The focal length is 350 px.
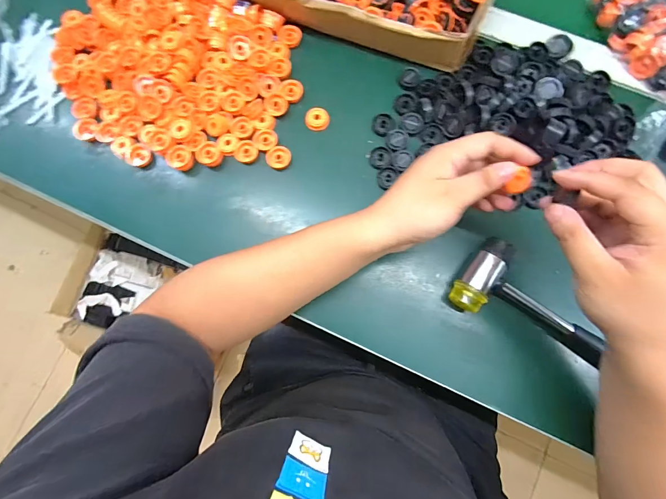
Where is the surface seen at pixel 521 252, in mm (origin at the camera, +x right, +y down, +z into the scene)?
(209, 3, 381)

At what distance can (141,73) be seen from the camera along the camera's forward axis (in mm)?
409

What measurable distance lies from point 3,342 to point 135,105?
4.416 ft

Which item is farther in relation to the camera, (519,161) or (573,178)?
(519,161)

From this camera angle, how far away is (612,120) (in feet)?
1.23

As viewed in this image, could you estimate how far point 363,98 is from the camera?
47.6 centimetres

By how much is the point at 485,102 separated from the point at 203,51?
1.101 ft

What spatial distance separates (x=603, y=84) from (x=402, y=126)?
0.23 meters

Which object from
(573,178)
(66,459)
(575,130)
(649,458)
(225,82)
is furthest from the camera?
(225,82)

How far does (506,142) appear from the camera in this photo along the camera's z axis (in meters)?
0.28

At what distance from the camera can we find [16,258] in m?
1.23

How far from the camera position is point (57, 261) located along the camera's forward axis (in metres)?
1.26

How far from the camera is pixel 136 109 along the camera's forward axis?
40.5 cm

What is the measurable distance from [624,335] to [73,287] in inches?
48.06

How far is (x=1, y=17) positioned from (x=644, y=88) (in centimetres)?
77.4

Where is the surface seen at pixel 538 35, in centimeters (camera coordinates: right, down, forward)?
(24.2, -25.2, 40.6)

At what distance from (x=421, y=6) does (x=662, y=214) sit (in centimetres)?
33.1

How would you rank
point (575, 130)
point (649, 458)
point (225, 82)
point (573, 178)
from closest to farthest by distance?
point (573, 178) < point (649, 458) < point (575, 130) < point (225, 82)

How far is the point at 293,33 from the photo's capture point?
16.50 inches

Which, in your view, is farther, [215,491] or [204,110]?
[204,110]

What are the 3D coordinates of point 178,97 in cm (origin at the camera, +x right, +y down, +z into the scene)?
(-18.2, -17.9, 40.8)

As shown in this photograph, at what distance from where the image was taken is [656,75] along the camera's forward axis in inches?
15.27

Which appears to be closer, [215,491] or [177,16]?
[215,491]
